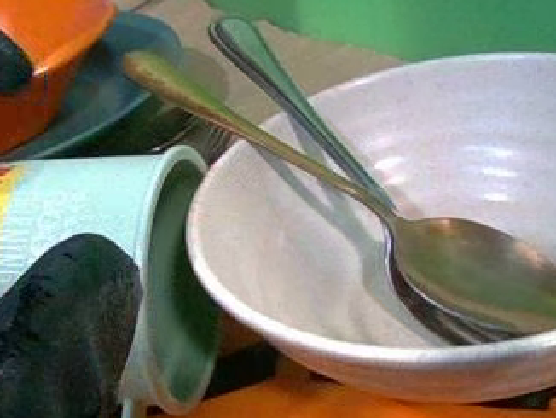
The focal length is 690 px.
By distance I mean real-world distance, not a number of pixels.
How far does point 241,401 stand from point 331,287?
4.9 cm

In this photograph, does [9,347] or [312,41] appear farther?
[312,41]

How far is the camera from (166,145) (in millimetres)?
359

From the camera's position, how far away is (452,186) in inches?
9.76

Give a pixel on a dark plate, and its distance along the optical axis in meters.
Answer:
(123, 96), 0.366 meters

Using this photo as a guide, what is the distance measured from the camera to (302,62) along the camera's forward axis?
436mm

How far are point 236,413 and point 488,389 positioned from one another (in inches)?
3.59

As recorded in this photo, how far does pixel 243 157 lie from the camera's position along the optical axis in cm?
24.3

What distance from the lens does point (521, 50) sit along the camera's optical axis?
0.34 m

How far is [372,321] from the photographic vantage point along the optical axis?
0.22m

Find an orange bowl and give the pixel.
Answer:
[55,24]

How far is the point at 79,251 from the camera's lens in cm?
9.1

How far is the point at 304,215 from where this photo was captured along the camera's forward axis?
0.817 feet

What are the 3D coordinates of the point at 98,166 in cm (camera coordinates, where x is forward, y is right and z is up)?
(20.6, -5.3, 1.2)

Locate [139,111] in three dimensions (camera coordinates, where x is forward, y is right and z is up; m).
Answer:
(0.358, -0.071, 0.049)

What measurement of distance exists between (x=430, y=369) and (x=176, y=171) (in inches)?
4.25

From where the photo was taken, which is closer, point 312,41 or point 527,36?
point 527,36

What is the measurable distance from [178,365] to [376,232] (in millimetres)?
88

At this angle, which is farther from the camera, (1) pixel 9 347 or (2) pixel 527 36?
(2) pixel 527 36
